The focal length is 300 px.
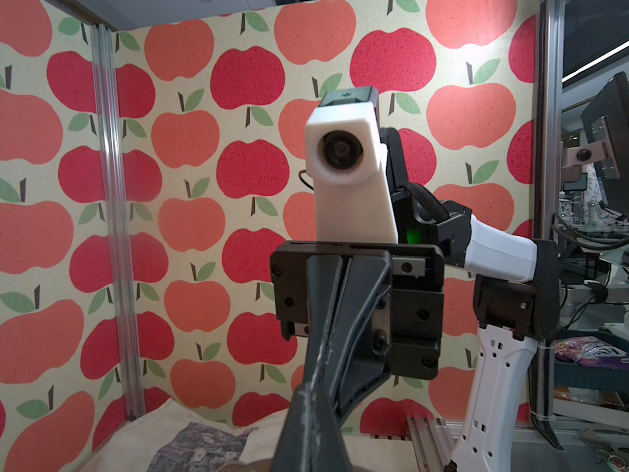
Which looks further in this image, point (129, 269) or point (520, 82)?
point (129, 269)

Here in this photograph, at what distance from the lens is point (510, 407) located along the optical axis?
41.7 cm

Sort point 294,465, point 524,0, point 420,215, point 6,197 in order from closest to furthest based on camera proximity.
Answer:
point 294,465, point 420,215, point 6,197, point 524,0

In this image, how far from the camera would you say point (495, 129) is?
0.66 meters

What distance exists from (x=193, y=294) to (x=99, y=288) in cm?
22.6

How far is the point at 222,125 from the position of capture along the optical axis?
2.399 feet

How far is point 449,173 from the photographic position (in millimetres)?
680

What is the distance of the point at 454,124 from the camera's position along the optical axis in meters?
0.67

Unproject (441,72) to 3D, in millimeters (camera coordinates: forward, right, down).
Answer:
(657, 281, -340)

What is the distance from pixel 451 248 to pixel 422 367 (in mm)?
157

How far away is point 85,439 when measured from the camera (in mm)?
701

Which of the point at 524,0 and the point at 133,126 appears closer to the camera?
the point at 524,0

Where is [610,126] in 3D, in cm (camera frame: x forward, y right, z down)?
(53.5, 52.7, -18.3)

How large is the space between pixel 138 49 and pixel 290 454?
944 millimetres

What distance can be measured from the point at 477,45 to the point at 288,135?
0.45m

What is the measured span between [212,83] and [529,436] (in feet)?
3.47

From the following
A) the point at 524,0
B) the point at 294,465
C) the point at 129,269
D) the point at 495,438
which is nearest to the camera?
the point at 294,465

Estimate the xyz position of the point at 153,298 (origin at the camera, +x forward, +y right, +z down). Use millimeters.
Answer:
(811, -441, 158)

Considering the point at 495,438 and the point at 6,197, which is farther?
the point at 6,197

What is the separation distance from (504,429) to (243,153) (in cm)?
69.0

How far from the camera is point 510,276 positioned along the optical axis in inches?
16.08

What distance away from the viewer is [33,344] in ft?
1.96

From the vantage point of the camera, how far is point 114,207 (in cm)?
77.0
